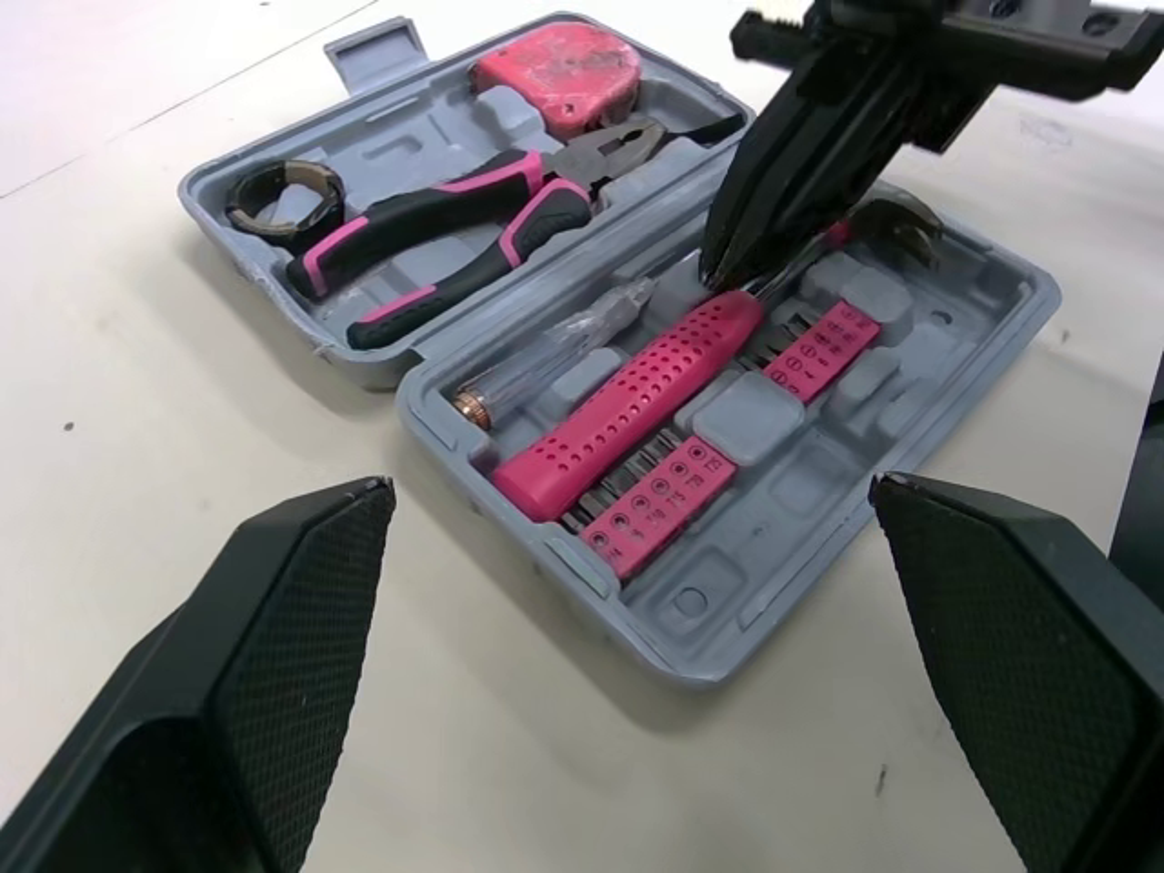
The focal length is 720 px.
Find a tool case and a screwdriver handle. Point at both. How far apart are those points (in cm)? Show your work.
Tool case: pixel (701, 608), depth ≈ 18.1 cm
Screwdriver handle: pixel (548, 477), depth ≈ 18.7 cm
Gap across the image ≈ 5.1 cm
Depth gap = 18.7 − 18.1 = 0.6 cm
Straight-line distance = √(gap across the image² + depth gap²) = √(5.1² + 0.6²) = 5.1 cm
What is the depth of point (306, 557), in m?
0.073
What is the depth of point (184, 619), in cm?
6.4
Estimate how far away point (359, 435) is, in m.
0.220
